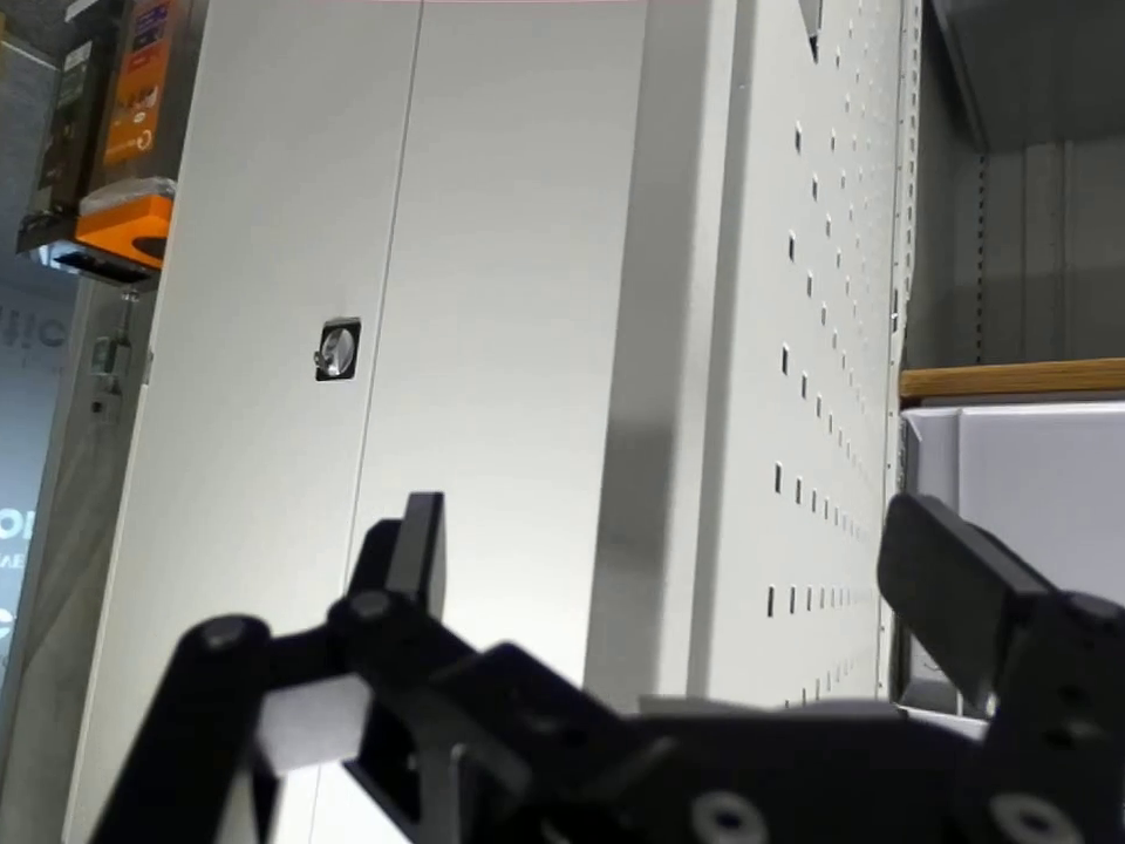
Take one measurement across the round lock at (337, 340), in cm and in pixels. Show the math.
True span ~ 9.7 cm
Opposite edges: (333, 380), (340, 317)
Span in the image = sqrt((340 - 333)**2 + (380 - 317)**2) = 63 px
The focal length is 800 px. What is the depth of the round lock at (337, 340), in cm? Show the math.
Distance from the camera = focal length * true span / span in the image = 800 * 9.7 / 63 = 123.2 cm
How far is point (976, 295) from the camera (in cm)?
125.7
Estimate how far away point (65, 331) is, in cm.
236.5
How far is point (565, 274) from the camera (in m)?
0.97
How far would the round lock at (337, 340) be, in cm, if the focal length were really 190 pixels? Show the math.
Distance from the camera = focal length * true span / span in the image = 190 * 9.7 / 63 = 29.3 cm
